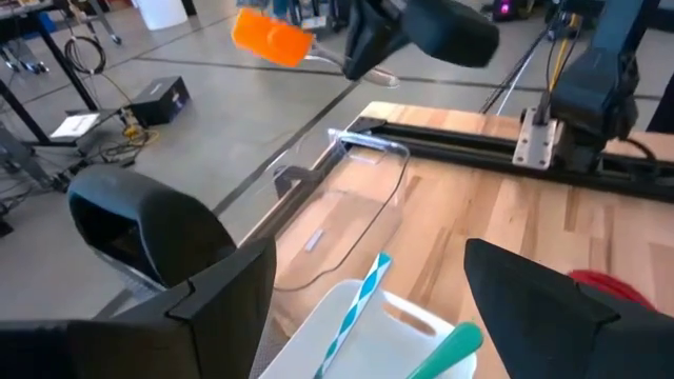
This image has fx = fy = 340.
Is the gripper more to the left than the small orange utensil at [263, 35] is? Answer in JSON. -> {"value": false}
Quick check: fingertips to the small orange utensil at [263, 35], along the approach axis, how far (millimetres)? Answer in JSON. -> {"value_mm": 179}
